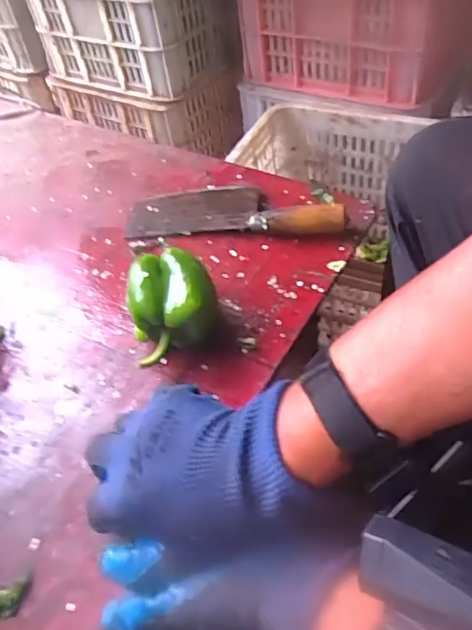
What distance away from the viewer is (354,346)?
29.2 centimetres

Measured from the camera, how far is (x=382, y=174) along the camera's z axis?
880mm

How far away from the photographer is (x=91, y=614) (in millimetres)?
354

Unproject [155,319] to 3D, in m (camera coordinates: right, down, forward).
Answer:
(-0.066, 0.002, 0.438)

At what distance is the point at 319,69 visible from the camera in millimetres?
840

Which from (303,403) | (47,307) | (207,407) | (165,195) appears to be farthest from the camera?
(165,195)

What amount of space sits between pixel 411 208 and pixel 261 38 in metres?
0.550

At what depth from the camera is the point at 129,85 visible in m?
0.907

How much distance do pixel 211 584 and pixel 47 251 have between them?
1.323 feet

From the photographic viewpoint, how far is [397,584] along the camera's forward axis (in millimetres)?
256

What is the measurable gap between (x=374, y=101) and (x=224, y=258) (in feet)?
1.517

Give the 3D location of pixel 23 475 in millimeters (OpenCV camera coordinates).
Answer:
(-162, 121, 417)

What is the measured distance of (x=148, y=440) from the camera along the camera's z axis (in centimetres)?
32.3

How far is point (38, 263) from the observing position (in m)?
0.576

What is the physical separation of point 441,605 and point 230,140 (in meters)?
0.954

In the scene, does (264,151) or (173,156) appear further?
(264,151)

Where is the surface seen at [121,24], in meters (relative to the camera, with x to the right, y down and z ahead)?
(-0.185, -0.470, 0.818)

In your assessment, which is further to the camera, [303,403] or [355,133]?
[355,133]

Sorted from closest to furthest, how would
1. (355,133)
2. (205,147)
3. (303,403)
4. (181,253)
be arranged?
1. (303,403)
2. (181,253)
3. (355,133)
4. (205,147)

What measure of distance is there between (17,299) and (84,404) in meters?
0.156

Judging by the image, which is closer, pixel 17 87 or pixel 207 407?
pixel 207 407

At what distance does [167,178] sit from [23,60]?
1.936 ft

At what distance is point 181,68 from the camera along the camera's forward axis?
87.9 centimetres
